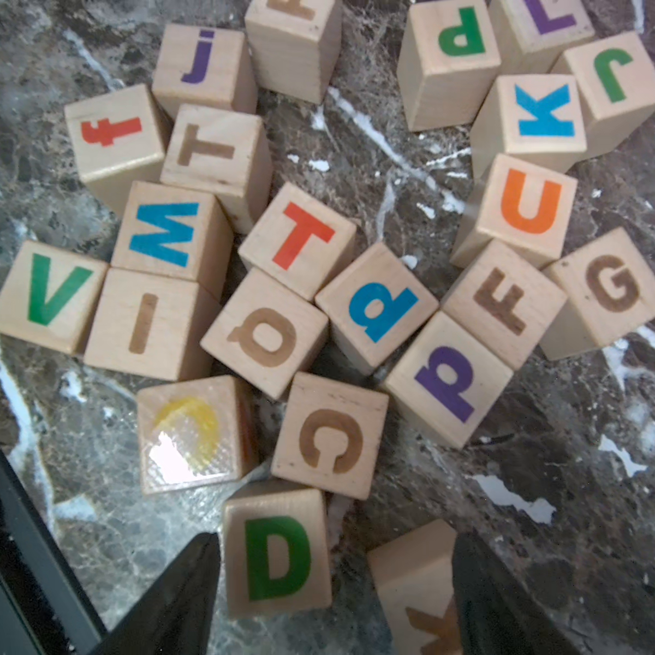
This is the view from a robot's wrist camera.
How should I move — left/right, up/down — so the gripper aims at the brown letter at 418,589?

2 centimetres right, 2 centimetres down.

